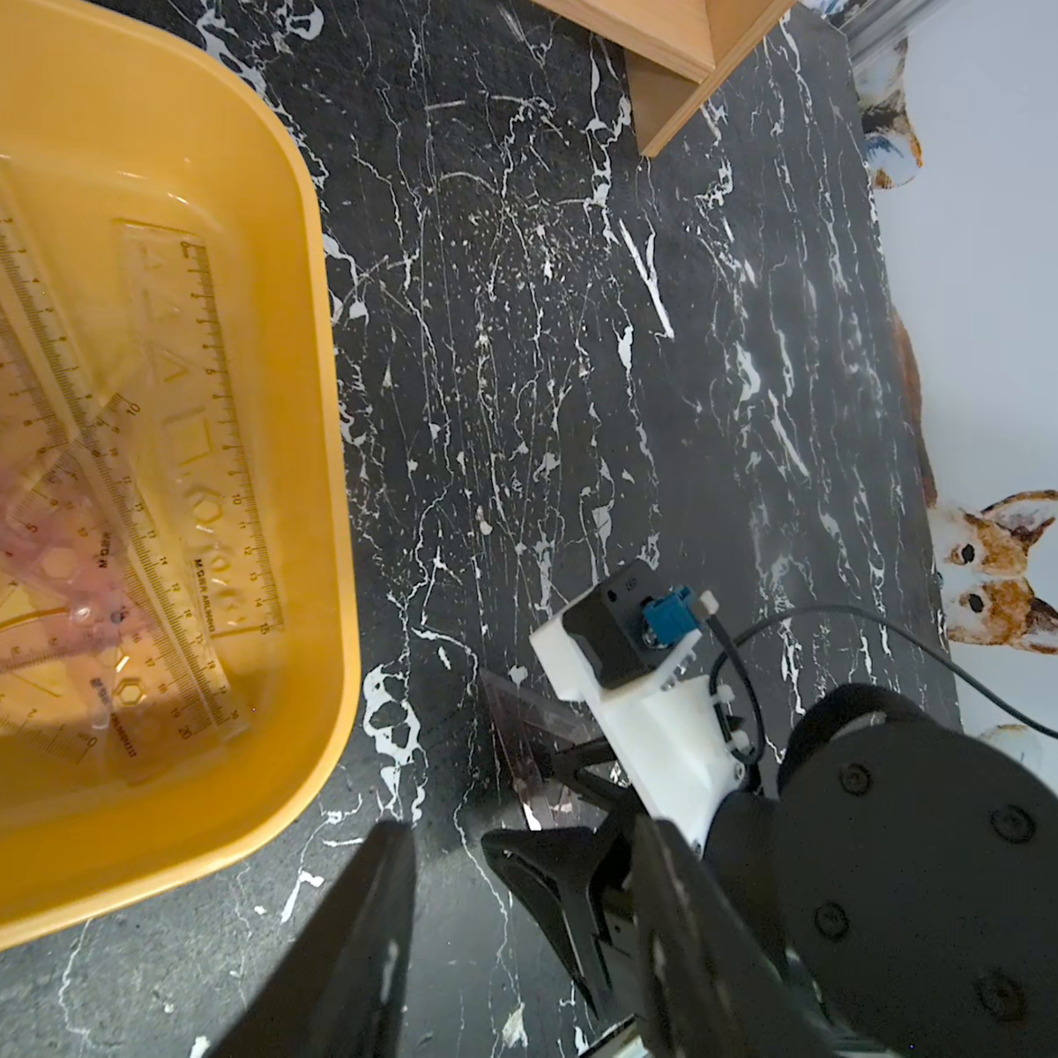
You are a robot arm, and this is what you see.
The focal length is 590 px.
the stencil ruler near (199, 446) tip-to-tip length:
155 mm
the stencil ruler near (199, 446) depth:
235 mm
